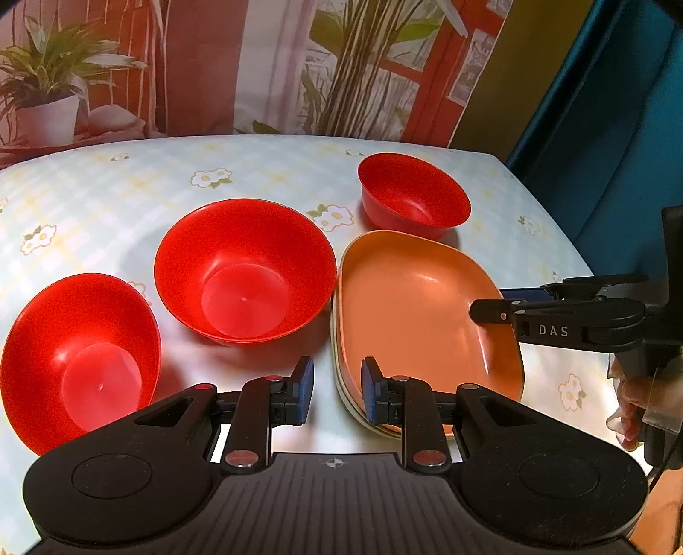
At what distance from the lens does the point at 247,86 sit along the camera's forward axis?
16.01 inches

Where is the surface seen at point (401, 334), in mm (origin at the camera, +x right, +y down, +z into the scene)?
(48, 32, 223)

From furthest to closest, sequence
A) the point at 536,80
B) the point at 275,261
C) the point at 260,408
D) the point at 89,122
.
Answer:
the point at 536,80 → the point at 89,122 → the point at 275,261 → the point at 260,408

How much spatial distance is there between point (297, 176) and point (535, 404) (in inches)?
13.73

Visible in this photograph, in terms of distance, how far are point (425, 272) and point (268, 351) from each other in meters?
0.137

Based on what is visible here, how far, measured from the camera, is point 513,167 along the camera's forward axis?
2.206 feet

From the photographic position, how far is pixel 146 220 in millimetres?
265

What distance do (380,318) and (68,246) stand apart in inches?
11.52

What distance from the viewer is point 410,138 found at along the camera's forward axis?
525 millimetres

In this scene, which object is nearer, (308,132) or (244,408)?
(244,408)

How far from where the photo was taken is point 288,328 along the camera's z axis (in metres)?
0.197

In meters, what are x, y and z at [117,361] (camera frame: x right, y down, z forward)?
(-0.146, 0.049, 0.175)

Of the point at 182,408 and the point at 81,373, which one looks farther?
the point at 81,373

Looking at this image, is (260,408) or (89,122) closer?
(260,408)

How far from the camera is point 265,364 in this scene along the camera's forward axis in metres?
0.214

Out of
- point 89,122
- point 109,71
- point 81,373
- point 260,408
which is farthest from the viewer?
point 89,122

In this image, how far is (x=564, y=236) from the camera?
444 millimetres

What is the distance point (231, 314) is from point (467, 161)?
49.1 cm

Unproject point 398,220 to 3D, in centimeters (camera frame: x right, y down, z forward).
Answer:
(5.7, -6.1, 27.6)

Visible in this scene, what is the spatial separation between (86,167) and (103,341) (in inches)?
10.70

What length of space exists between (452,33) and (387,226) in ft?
1.280

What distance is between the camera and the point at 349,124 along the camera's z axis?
0.497m

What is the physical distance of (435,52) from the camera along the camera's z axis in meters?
0.396
